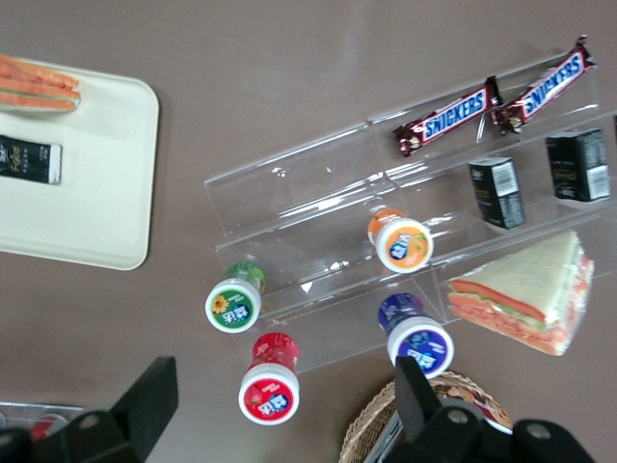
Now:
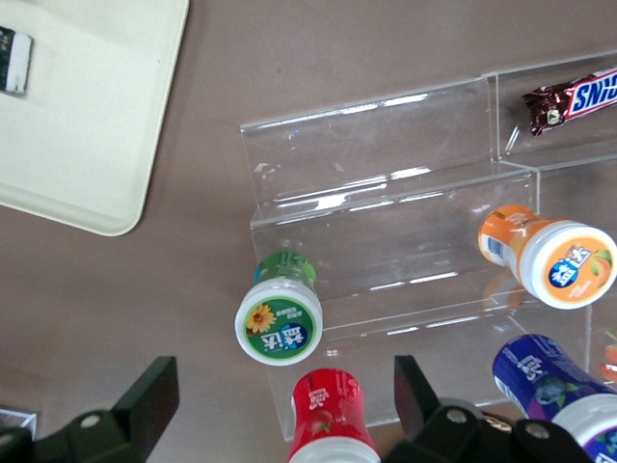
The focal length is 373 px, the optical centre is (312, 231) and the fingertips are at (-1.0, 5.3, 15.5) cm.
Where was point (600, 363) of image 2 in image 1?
[446, 305]
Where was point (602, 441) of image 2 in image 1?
[408, 342]
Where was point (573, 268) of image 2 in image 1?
[403, 247]
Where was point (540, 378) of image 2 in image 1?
[392, 317]
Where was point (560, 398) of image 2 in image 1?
[394, 325]
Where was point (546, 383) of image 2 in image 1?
[393, 319]
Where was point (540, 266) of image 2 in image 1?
[383, 248]
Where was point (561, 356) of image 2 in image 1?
[410, 302]
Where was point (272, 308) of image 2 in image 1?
[225, 297]
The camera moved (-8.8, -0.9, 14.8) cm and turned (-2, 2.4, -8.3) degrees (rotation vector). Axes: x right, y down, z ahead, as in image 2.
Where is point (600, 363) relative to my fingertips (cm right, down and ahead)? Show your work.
Same point in image 1: (446, 305)
Lens distortion: small
With the camera's turn undone = (446, 305) rotated by (2, -2.4, 8.3) degrees = (417, 308)
Parallax in x = 417 − 600 = -183 px
Pixels from centre = 417 − 312 = 105 px
Depth = (focal length × move right − pixels from centre × move ahead) ÷ parallax = (373 × (-8.8) − 105 × 14.8) ÷ (-183) = (-3282.4 − 1554) ÷ (-183) = -4836.4 ÷ (-183) = 26.4 cm
Right of the camera ≈ 20.6 cm
Down from the camera ≈ 9.4 cm
From the fingertips = (right, down, depth) − fingertips = (20.6, 9.4, 26.4) − (-1.0, 5.3, 15.5) = (21.6, 4.1, 10.9) cm
Between the fingers? no
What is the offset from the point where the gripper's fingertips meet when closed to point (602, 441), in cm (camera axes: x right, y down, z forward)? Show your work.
Same point in image 1: (408, 342)
Lens distortion: small
With the camera's turn undone = (408, 342) rotated by (2, -2.4, 8.3) degrees = (375, 338)
Parallax in x = 375 − 602 = -227 px
Pixels from centre = 375 − 312 = 63 px
Depth = (focal length × move right − pixels from centre × move ahead) ÷ parallax = (373 × (-8.8) − 63 × 14.8) ÷ (-227) = (-3282.4 − 932.4) ÷ (-227) = -4214.8 ÷ (-227) = 18.6 cm
Right of the camera = (x − centre x) × depth ÷ focal length = (602 − 312) × 18.6 ÷ 373 = 14.5 cm
Down from the camera = (y − centre y) × depth ÷ focal length = (441 − 231) × 18.6 ÷ 373 = 10.5 cm
From the fingertips = (right, down, depth) − fingertips = (14.5, 10.5, 18.6) − (-1.0, 5.3, 15.5) = (15.5, 5.2, 3.1) cm
Between the fingers? no
